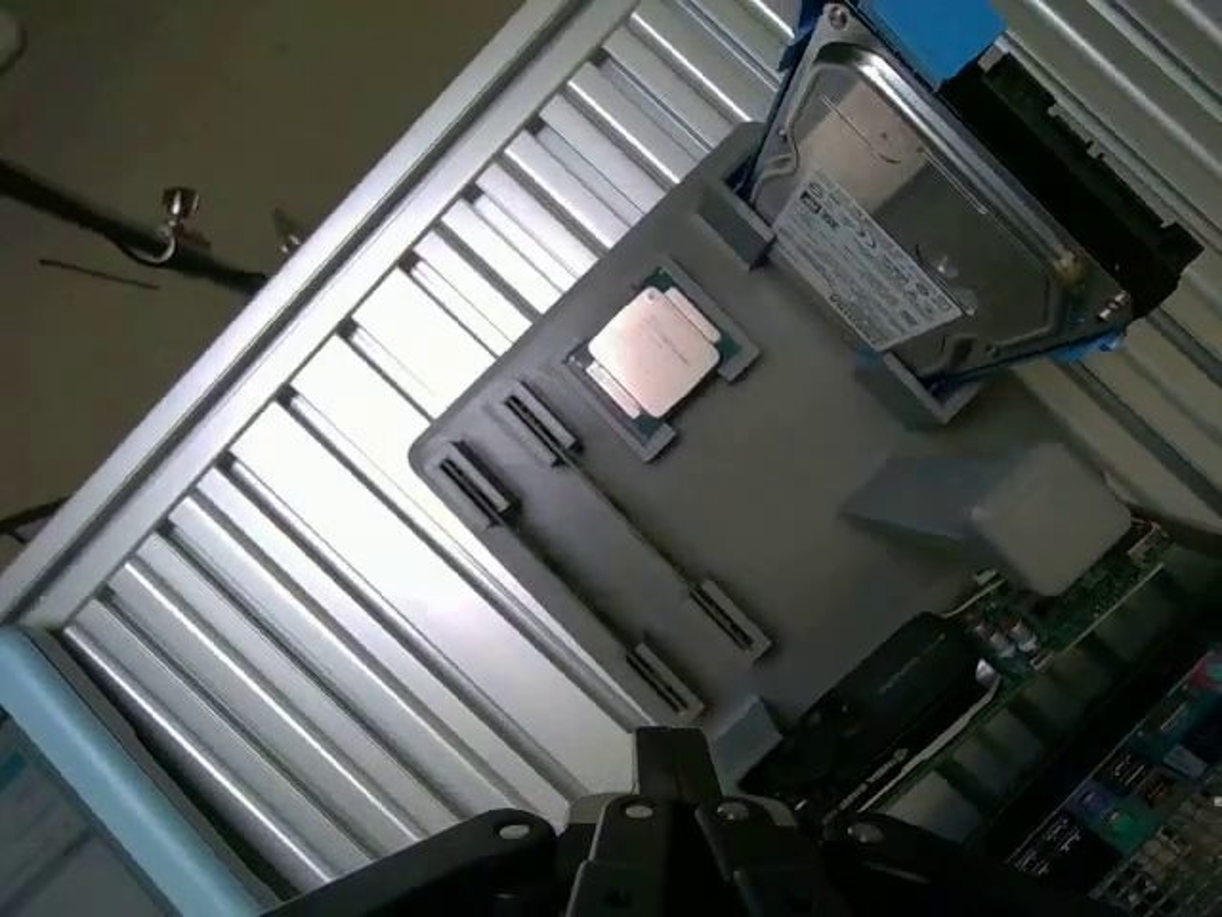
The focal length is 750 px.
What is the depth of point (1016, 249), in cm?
17.4
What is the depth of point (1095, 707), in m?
0.307
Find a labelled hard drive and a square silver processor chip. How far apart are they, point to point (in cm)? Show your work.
Labelled hard drive: pixel (930, 256), depth ≈ 20.5 cm
Square silver processor chip: pixel (655, 348), depth ≈ 30.0 cm
Offset across the image ≈ 7.1 cm
Depth offset = 30.0 - 20.5 = 9.5 cm
Distance = sqrt(offset across the image^2 + depth offset^2) = sqrt(7.1^2 + 9.5^2) = 11.9 cm
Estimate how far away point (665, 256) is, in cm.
30.4
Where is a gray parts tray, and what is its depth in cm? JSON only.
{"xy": [684, 543], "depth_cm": 31.2}
